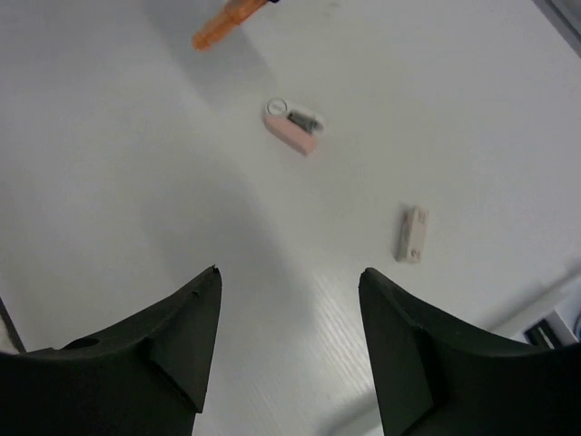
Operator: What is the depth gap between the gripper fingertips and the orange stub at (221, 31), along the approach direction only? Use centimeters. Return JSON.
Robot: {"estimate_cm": 18.5}
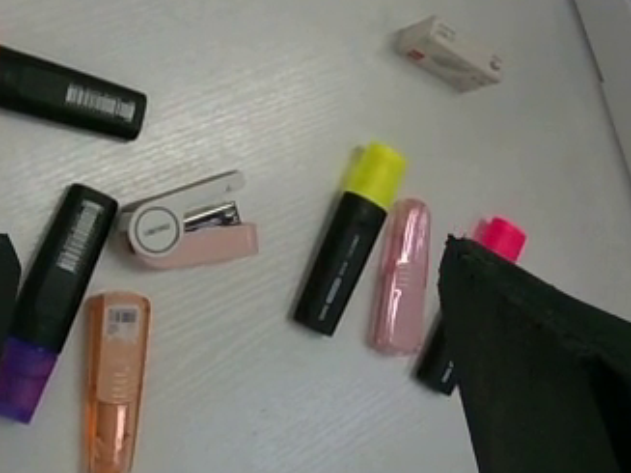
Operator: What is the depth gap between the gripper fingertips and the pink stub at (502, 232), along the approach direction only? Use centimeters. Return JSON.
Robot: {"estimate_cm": 16.7}
